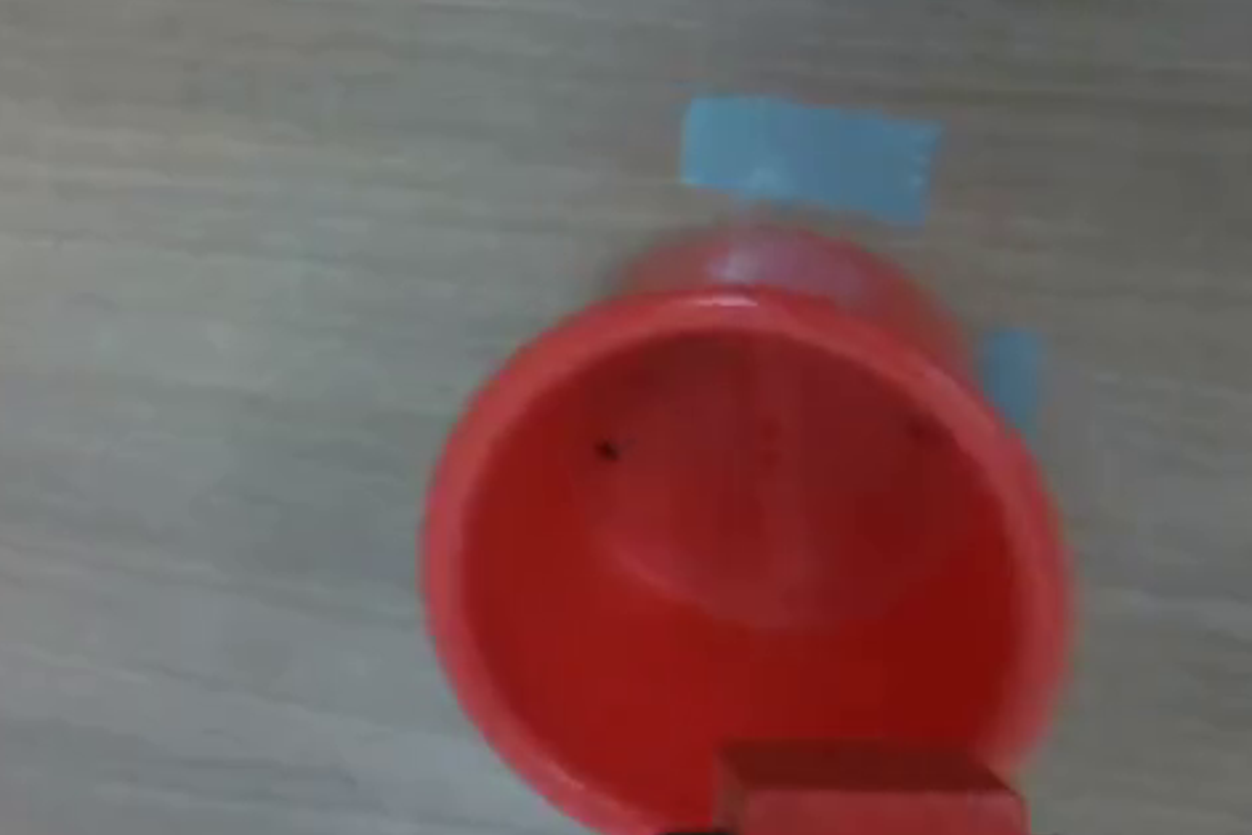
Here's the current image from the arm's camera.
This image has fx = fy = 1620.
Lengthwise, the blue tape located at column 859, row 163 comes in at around 0.044 m.
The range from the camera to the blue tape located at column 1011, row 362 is 0.294 m.
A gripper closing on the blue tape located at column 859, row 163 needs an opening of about 0.017 m.
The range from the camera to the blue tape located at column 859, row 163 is 0.289 m.
